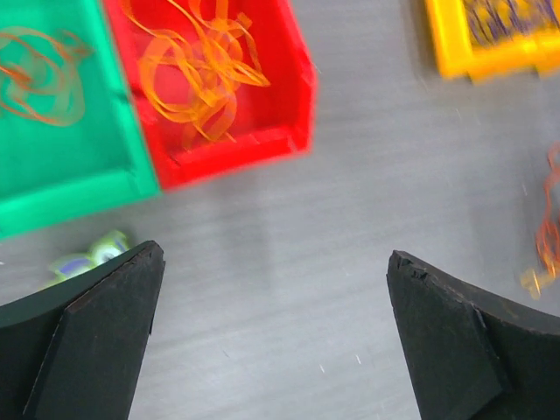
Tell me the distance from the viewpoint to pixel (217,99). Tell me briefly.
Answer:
Approximately 0.296 m.
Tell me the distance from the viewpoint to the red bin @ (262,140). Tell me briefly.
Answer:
Approximately 0.283 m.
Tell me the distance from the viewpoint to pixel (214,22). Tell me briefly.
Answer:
Approximately 0.316 m.
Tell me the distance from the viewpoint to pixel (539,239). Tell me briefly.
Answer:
Approximately 0.395 m.
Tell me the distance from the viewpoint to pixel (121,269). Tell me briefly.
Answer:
Approximately 0.114 m.
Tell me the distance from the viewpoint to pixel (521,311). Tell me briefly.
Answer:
Approximately 0.084 m.
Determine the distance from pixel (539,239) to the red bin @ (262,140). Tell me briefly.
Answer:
approx 0.320 m
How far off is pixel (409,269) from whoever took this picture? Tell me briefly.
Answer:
About 0.125 m.
